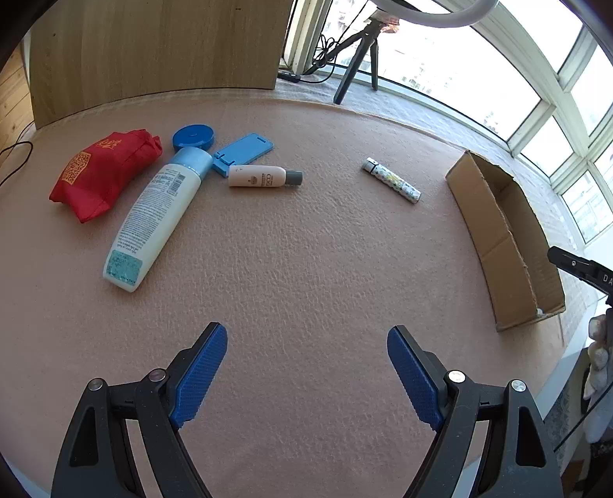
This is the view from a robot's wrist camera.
**Say whether the spot at pixel x=464, y=99 sits closer to the lens than the spot at pixel x=408, y=310 does. Format: JSON**
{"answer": false}

**From the camera, how far is the spot at pixel x=466, y=383 in centimeters? Format: JSON**
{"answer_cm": 6.0}

**What's the z-distance of the spot at pixel x=315, y=85 from the camera in centimeters? Format: JSON**
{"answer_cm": 40.3}

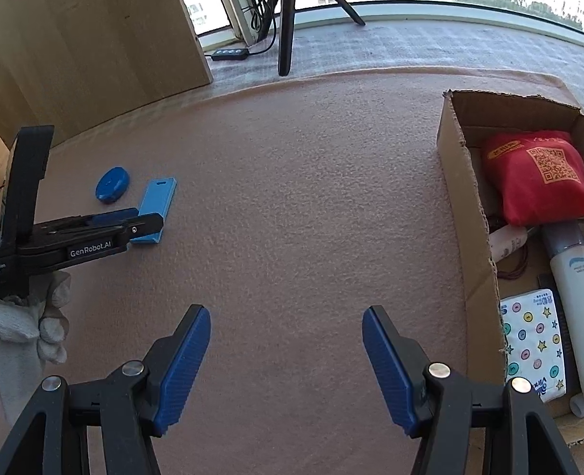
**Say whether the spot at pixel x=98, y=396 sits closer to the lens than the spot at pixel x=291, y=222 does. Format: JSON**
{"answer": true}

**From the camera, how far is the spot at pixel x=183, y=61 in centimeters? Format: JSON**
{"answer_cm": 35.6}

**What's the z-distance of the spot at pixel x=433, y=103 from the camera in centimeters? Format: JSON**
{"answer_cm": 27.9}

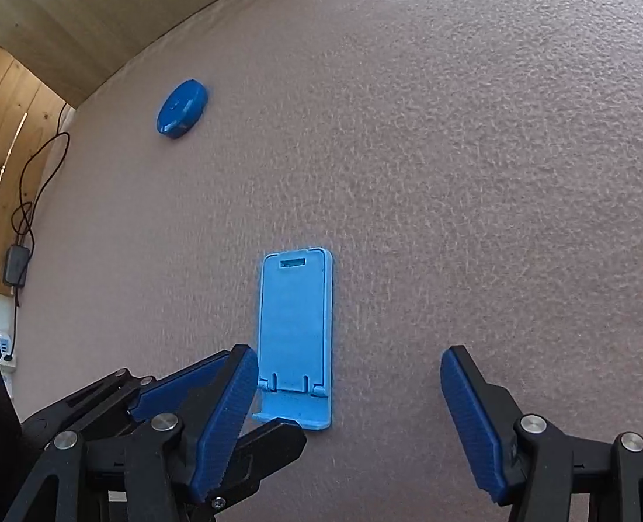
**Say whether the spot at pixel x=198, y=90 sits closer to the lens than the spot at pixel x=487, y=111 does. Format: JSON**
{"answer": false}

**From the camera, how far is the spot at pixel x=371, y=61 in centimeters? Format: JSON**
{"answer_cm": 17.3}

**What's the z-distance of the spot at pixel x=454, y=128 from the camera in centimeters? Format: JSON**
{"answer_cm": 14.1}

